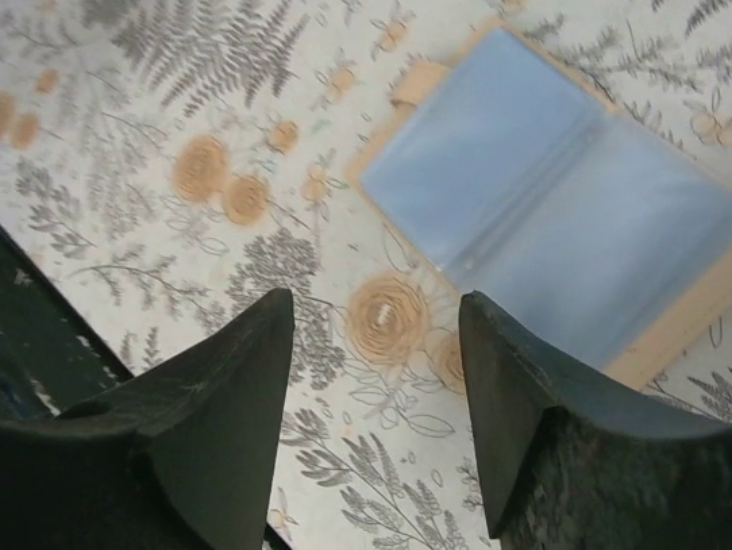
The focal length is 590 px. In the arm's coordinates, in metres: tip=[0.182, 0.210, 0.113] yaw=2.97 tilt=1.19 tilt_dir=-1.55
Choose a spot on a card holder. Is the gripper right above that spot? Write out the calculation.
Card holder: pixel (557, 199)
Where the gripper would land: (490, 338)
Error right in the picture ≈ 0.033 m
Error up in the picture ≈ 0.053 m
Picture right, in the arm's axes = (cos(yaw), sin(yaw)) = (cos(2.97), sin(2.97)) = (-0.985, 0.171)
Picture up, in the arm's axes = (-sin(yaw), cos(yaw)) = (-0.171, -0.985)
Move = error right · picture right + error up · picture up = 0.033 · (-0.985, 0.171) + 0.053 · (-0.171, -0.985) = (-0.042, -0.047) m
Goal = tip + move = (0.182, 0.210) + (-0.042, -0.047) = (0.140, 0.163) m
Length of the move = √((-0.042)² + (-0.047)²) = 0.063 m
Lined up (within 0.02 m)? 0.063 ≥ 0.02, so no
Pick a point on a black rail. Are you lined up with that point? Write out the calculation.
Black rail: pixel (50, 323)
Where the gripper would land: (490, 338)
Error right in the picture ≈ -0.275 m
Error up in the picture ≈ 0.021 m
Picture right, in the arm's axes = (cos(yaw), sin(yaw)) = (cos(2.97), sin(2.97)) = (-0.985, 0.171)
Picture up, in the arm's axes = (-sin(yaw), cos(yaw)) = (-0.171, -0.985)
Move = error right · picture right + error up · picture up = -0.275 · (-0.985, 0.171) + 0.021 · (-0.171, -0.985) = (0.267, -0.068) m
Goal = tip + move = (0.182, 0.210) + (0.267, -0.068) = (0.449, 0.142) m
Length of the move = √(0.267² + (-0.068)²) = 0.276 m
Lined up (within 0.02 m)? 0.276 ≥ 0.02, so no
